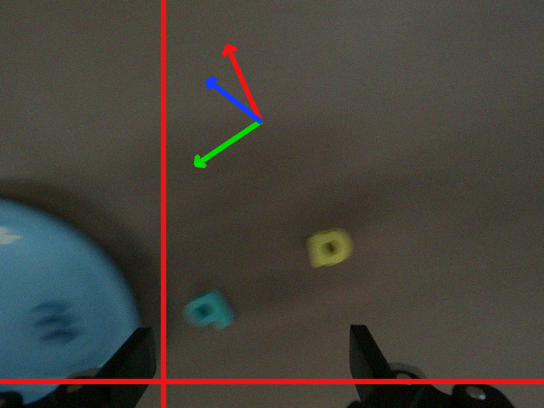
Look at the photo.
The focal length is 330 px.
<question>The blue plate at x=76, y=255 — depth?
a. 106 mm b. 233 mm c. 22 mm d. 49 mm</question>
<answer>b. 233 mm</answer>
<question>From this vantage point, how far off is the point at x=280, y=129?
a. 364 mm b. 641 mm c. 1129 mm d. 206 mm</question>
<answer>d. 206 mm</answer>
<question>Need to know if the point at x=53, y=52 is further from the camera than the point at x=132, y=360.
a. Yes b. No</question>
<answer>a. Yes</answer>
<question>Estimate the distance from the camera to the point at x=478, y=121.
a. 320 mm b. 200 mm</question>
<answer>b. 200 mm</answer>
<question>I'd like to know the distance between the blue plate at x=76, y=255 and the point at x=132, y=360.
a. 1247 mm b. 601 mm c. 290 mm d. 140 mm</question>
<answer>d. 140 mm</answer>
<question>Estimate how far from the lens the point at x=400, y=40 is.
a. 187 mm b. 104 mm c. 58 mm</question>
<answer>a. 187 mm</answer>
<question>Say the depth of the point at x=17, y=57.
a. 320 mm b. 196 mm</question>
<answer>b. 196 mm</answer>
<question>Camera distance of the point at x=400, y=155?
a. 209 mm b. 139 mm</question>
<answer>a. 209 mm</answer>
